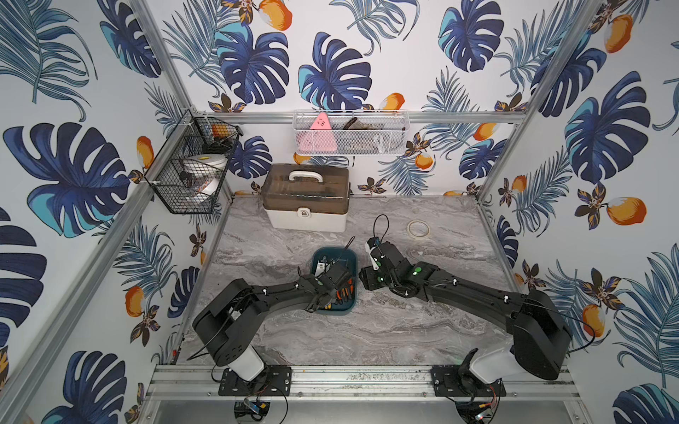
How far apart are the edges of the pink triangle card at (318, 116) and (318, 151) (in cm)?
11.5
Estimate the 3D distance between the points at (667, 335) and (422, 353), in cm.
52.8
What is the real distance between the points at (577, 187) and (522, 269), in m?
0.362
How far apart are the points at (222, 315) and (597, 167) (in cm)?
97.1
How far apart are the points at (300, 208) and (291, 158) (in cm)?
26.2
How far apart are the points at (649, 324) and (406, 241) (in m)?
0.662
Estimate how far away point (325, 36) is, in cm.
77.3
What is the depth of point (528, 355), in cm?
44.4
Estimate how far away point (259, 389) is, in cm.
68.4
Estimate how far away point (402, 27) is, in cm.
75.4
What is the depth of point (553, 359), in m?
0.432
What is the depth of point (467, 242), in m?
1.074
